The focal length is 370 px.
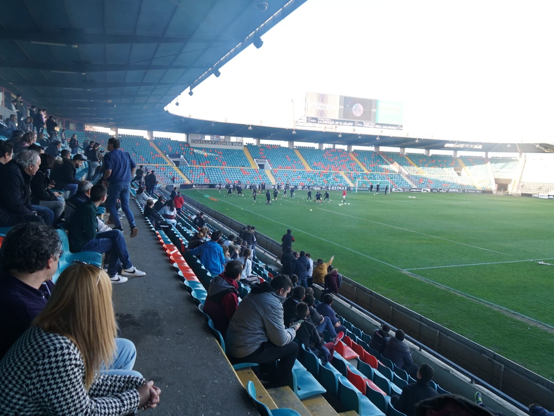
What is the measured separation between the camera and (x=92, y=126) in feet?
167

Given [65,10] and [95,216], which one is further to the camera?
[65,10]

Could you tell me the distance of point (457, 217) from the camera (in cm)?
2722

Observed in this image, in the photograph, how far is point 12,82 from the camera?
21.4m

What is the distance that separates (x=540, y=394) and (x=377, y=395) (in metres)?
2.88

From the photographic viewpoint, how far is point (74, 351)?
157 cm

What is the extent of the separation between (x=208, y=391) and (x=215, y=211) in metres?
21.0

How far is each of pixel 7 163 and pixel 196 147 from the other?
170ft

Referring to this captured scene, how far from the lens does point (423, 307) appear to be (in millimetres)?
9674

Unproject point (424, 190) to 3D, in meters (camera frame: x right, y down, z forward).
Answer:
(21.87, -2.62, 54.98)

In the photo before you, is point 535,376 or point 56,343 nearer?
point 56,343

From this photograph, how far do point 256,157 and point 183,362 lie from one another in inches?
2099

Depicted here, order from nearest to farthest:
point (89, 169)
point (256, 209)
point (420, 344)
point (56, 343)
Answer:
point (56, 343) → point (420, 344) → point (89, 169) → point (256, 209)

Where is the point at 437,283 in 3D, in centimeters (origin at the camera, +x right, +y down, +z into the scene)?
(506, 240, 1169)

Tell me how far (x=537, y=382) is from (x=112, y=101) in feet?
96.9

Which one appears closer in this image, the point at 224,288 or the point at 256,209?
the point at 224,288

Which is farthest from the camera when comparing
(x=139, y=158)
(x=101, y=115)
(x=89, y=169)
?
(x=139, y=158)

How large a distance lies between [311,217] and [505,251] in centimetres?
1144

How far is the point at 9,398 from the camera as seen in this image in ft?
4.82

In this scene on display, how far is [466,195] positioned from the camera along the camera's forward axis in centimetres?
5044

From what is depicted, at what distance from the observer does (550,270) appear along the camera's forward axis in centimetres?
1365

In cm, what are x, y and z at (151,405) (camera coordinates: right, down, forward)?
(-68, 107, 203)

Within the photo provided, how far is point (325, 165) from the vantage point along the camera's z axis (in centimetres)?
5790
